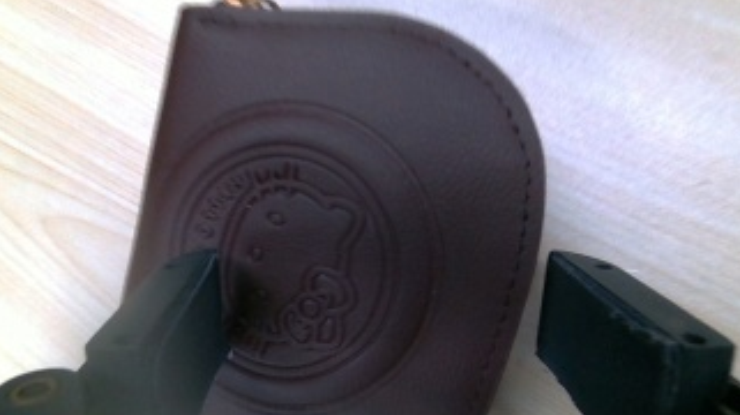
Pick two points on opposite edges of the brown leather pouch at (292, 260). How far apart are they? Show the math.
Real size ≈ 8.2 cm
Edge pixels: (139, 231), (522, 304)
Size in the image = √((522 - 139)² + (304 - 231)²) = 390 px
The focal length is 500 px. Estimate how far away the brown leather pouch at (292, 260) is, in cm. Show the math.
Depth = focal length · real size / size in the image = 500 · 8.2 / 390 = 10.5 cm
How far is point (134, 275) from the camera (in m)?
0.112
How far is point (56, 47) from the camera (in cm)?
15.1
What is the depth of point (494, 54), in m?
0.113
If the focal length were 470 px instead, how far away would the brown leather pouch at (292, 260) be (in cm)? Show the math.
Depth = focal length · real size / size in the image = 470 · 8.2 / 390 = 9.9 cm
